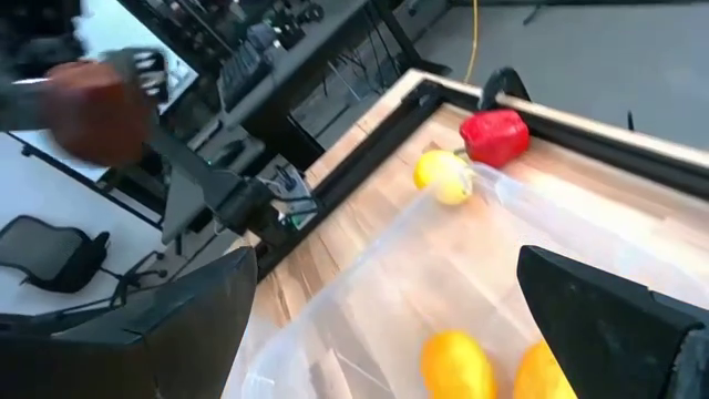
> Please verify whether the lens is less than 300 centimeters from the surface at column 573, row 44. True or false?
true
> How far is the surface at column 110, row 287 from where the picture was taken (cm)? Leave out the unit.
319
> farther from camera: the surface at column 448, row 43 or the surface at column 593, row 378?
surface at column 448, row 43
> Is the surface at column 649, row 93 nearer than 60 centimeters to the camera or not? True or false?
false
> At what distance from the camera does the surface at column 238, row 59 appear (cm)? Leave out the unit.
107
